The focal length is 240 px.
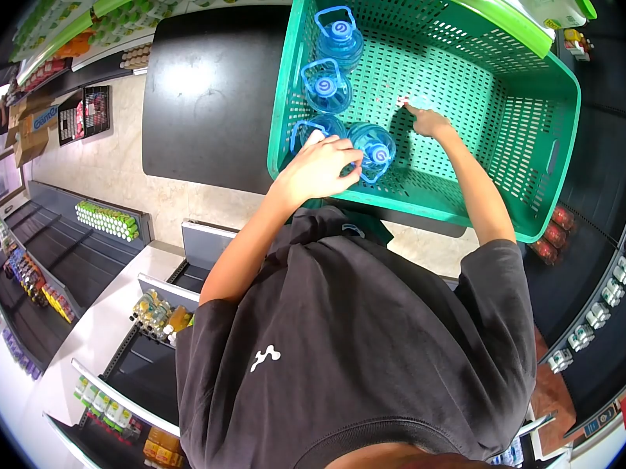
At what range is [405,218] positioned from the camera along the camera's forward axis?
70.6 centimetres

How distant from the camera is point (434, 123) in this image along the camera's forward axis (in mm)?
423

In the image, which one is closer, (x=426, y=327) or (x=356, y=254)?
(x=426, y=327)

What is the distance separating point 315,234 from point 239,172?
355 mm

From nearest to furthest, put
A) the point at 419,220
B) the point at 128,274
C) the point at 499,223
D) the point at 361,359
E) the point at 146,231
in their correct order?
the point at 361,359 < the point at 499,223 < the point at 419,220 < the point at 128,274 < the point at 146,231

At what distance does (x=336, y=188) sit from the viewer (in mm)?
362

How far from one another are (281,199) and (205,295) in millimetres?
206

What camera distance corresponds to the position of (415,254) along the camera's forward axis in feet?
5.350

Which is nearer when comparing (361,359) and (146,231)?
(361,359)

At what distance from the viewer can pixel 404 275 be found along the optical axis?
35.7cm

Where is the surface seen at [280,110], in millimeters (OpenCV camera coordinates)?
(-51, -188, 329)

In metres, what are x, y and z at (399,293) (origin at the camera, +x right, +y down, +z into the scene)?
(0.111, 0.076, 0.290)

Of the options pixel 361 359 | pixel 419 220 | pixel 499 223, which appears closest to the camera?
pixel 361 359

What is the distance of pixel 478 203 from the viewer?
1.054ft

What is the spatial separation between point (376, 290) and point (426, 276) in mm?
95

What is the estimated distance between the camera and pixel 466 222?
15.05 inches

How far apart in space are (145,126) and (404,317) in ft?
3.100

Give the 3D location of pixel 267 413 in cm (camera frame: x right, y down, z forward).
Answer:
(-4.5, 17.0, 17.9)

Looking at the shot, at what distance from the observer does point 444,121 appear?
0.416 m

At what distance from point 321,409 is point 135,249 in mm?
2046

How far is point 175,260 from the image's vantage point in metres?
1.620

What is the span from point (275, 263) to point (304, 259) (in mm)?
111

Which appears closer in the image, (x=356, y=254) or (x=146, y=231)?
(x=356, y=254)
